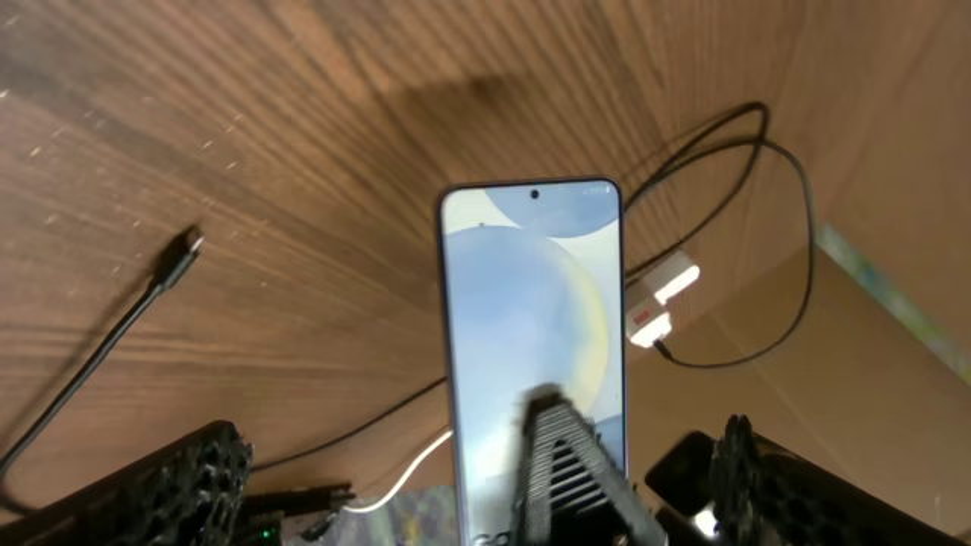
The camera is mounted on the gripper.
To bring the fingertips to the phone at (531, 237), the gripper must move 1.7 cm right, 0.4 cm up and 9.8 cm forward.
